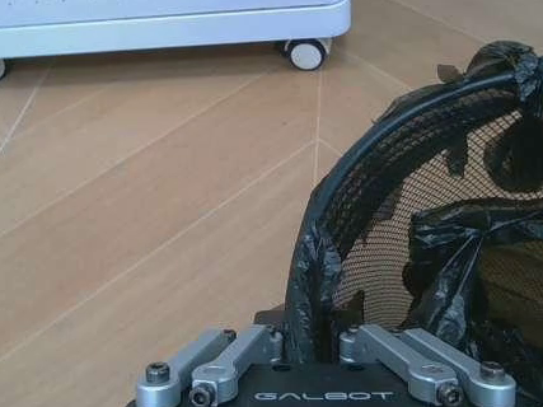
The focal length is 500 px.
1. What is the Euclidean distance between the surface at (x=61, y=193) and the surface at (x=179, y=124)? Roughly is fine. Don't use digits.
Six inches.
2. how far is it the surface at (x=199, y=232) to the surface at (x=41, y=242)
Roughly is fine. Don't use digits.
Seven inches.
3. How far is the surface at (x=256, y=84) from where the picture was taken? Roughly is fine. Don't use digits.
Twenty-six inches.
